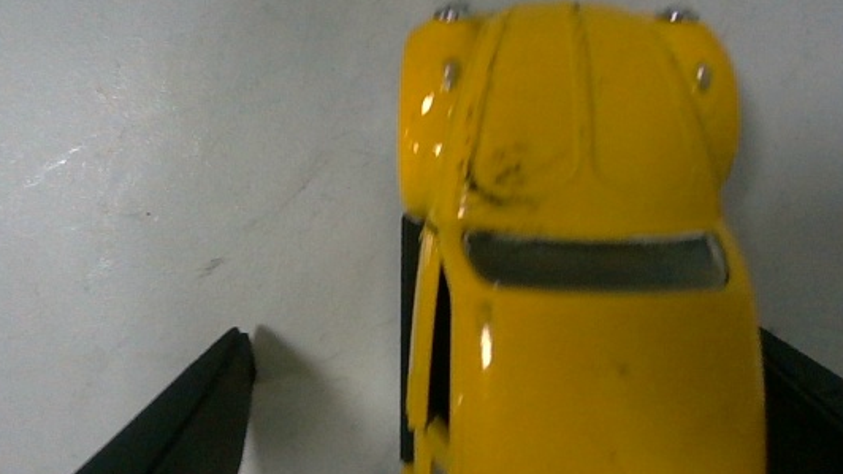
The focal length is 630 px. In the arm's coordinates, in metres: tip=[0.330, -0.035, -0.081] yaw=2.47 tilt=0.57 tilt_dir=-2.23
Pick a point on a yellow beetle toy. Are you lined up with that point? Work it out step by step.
Yellow beetle toy: at (583, 287)
Going straight down, the gripper lands at: (450, 339)
Gap right in the image ~ 0.013 m
Gap up in the image ~ 0.011 m
Image right, in the arm's axes = (cos(yaw), sin(yaw)) = (cos(2.47), sin(2.47)) = (-0.783, 0.622)
Image up, in the arm's axes = (-sin(yaw), cos(yaw)) = (-0.622, -0.783)
Move = gap right * image right + gap up * image up = 0.013 * (-0.783, 0.622) + 0.011 * (-0.622, -0.783) = (-0.017, -0.001) m
New position = tip + move = (0.330, -0.035) + (-0.017, -0.001) = (0.313, -0.036) m
Length of the move = sqrt((-0.017)**2 + (-0.001)**2) = 0.017 m
Lined up (within 0.02 m)? 0.017 < 0.02, so yes
